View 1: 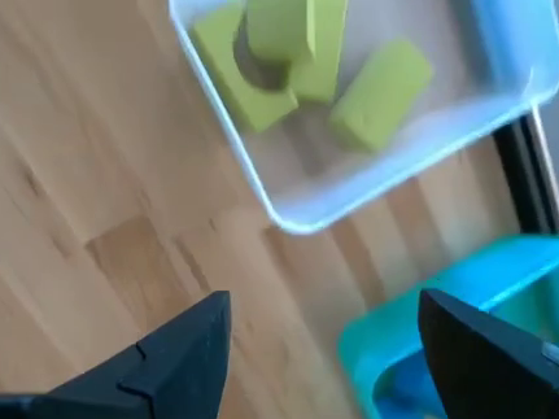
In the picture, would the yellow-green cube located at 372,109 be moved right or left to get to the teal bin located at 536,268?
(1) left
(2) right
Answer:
2
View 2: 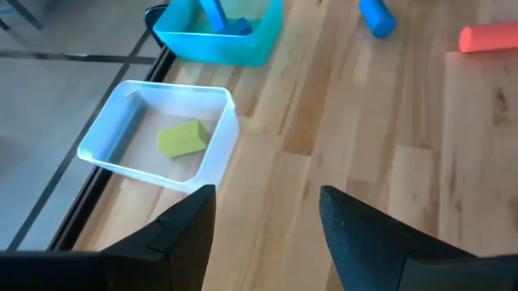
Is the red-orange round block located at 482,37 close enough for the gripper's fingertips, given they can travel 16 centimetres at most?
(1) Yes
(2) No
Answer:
2
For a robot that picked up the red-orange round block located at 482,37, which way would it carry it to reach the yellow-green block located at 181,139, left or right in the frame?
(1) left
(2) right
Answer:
1
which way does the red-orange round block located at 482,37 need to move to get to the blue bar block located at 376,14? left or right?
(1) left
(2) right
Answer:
1
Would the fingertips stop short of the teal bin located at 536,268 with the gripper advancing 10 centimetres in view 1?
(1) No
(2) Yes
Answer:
2
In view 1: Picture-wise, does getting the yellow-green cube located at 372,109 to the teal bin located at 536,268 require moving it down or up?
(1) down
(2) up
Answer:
1
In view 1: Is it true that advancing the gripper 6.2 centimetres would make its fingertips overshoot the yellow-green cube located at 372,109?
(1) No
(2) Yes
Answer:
1
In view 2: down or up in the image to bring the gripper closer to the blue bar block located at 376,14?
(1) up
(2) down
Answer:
1
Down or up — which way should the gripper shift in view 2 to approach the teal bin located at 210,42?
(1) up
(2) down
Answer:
1
